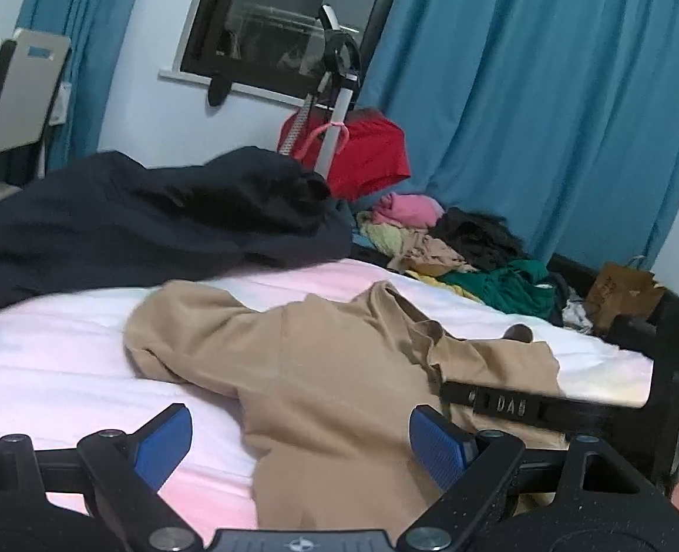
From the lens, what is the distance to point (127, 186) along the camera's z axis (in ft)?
1.360

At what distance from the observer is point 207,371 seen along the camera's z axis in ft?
0.991

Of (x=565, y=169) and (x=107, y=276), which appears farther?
(x=565, y=169)

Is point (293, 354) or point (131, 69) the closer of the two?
point (293, 354)

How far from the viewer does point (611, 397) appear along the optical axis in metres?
0.527

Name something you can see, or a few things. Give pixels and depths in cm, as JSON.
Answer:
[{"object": "tan shirt", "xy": [345, 385], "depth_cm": 35.0}, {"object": "pink bed", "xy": [22, 367], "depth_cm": 25.6}]

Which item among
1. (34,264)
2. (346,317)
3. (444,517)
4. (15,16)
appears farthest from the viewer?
(15,16)

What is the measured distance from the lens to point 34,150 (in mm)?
1137

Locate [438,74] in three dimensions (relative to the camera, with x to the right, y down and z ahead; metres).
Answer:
(0.372, -0.740, 1.458)

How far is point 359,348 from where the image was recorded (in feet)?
1.367

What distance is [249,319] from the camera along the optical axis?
1.312 feet

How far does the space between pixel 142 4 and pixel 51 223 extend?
1.583 metres

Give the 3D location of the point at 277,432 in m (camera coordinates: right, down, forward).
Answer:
(-0.042, 0.107, 0.284)

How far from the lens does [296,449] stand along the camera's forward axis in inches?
11.25

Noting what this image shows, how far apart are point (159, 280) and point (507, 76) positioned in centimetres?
156.8

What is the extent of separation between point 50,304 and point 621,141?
208.3 centimetres

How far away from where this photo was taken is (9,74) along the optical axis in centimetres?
79.2

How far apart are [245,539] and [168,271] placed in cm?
41.0
